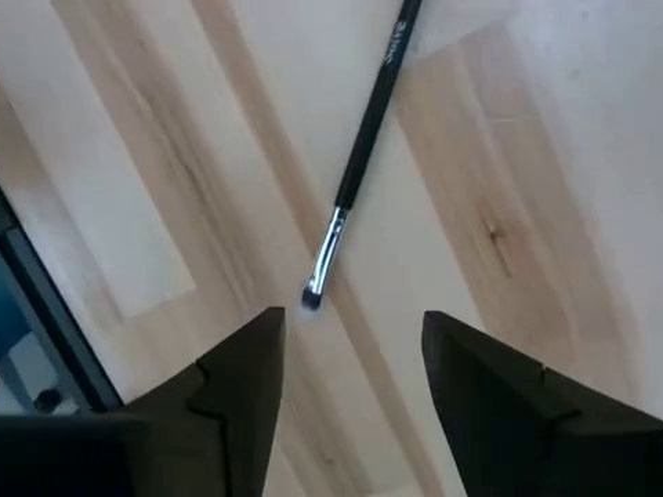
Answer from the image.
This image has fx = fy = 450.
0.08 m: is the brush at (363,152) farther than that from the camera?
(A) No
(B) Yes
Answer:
(B)
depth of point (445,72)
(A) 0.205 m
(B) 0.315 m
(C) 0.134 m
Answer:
(C)
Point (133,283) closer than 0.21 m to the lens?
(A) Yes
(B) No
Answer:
(A)
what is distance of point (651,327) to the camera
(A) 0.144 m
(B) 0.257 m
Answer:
(A)
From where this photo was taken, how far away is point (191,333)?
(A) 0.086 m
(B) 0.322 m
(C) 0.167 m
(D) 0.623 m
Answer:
(C)
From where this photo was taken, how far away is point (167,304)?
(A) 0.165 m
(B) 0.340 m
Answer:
(A)
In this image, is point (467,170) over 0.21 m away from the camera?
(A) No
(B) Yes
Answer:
(A)
